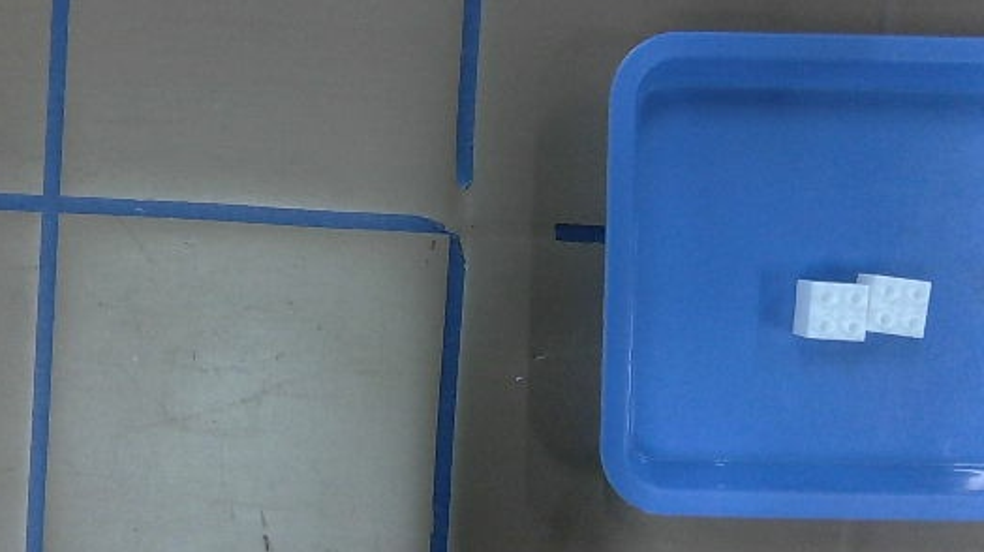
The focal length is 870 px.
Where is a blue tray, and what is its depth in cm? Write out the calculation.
Location: (778, 160)
Opposite edges: (791, 515), (799, 36)
Size in pixels = √((799 − 791)² + (515 − 36)²) = 479 px
Actual size ≈ 26.4 cm
Depth = focal length × actual size / size in pixels = 870 × 26.4 / 479 = 47.9 cm
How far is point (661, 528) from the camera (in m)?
0.516
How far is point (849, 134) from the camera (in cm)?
50.4
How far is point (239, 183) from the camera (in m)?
0.515
